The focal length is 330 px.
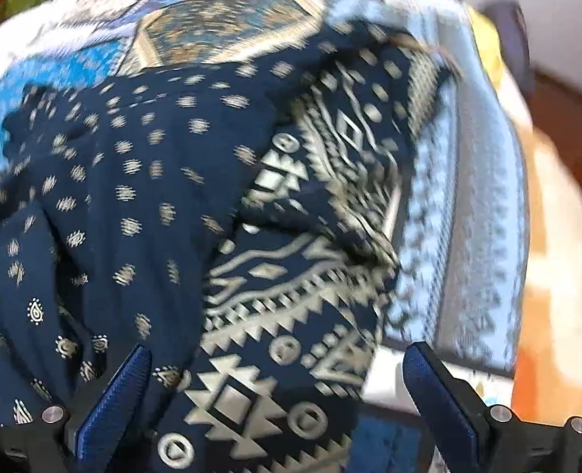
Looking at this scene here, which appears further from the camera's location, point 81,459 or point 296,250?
point 296,250

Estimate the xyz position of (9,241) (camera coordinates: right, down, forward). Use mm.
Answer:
(-171, 0, 142)

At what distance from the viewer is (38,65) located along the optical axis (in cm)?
35.3

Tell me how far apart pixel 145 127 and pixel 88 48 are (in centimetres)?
33.3

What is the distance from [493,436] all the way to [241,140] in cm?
17.5

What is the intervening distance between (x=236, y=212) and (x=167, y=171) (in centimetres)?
4.3

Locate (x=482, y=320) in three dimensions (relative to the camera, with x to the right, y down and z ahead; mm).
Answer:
(99, 41, 142)

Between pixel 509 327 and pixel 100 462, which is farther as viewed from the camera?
pixel 509 327

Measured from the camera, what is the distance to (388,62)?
0.186 metres

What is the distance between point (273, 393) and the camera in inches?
4.08

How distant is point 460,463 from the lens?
60mm

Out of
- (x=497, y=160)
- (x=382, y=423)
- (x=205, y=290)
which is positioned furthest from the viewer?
(x=497, y=160)

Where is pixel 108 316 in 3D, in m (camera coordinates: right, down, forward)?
(-0.081, 0.035, 0.124)

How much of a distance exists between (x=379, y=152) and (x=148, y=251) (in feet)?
0.461

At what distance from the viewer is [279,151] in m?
0.184

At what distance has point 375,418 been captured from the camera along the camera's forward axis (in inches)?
4.45

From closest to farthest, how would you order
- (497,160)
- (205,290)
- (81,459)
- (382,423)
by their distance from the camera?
(81,459) → (382,423) → (205,290) → (497,160)

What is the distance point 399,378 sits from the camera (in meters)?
0.127

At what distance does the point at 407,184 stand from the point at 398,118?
0.045 meters

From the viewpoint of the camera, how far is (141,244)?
0.142 metres

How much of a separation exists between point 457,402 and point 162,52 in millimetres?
373

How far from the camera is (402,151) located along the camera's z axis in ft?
0.604

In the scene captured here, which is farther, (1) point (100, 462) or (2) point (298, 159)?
(2) point (298, 159)
